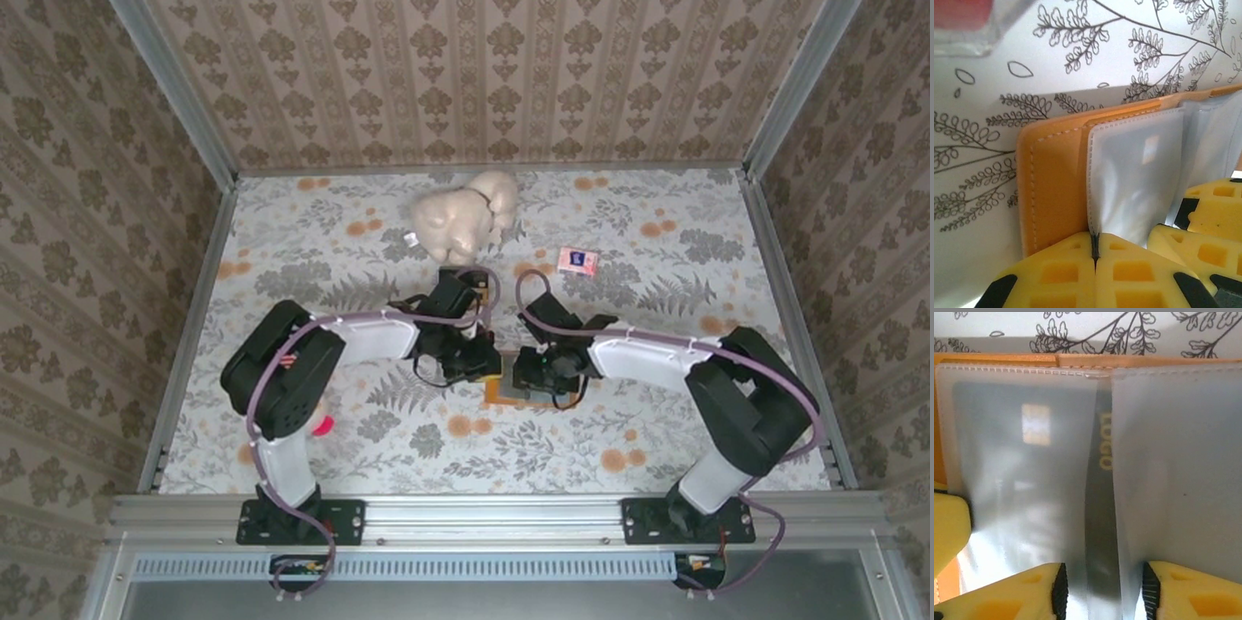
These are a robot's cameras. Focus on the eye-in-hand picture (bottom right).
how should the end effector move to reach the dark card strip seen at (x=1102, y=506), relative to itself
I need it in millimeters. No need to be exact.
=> Head 1 mm to the left, 23 mm up and 4 mm forward.
